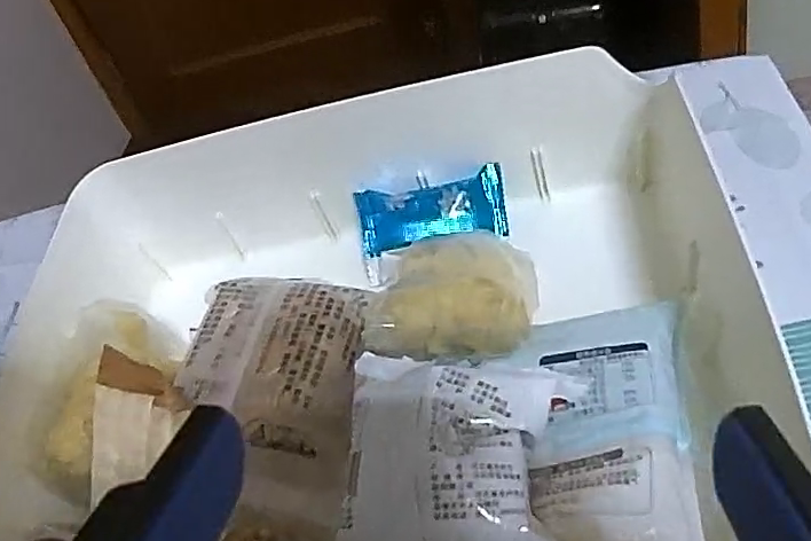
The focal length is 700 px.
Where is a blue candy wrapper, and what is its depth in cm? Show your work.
Location: (472, 202)
Edge pixels: (361, 222), (504, 198)
Span in the image = sqrt((504 - 361)**2 + (222 - 198)**2) = 145 px
Real span ~ 7.4 cm
Depth = focal length * real span / span in the image = 700 * 7.4 / 145 = 35.7 cm
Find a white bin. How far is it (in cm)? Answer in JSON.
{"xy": [619, 212], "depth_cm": 35.5}
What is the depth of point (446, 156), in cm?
34.9
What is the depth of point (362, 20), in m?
1.45
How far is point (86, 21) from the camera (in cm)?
138.2
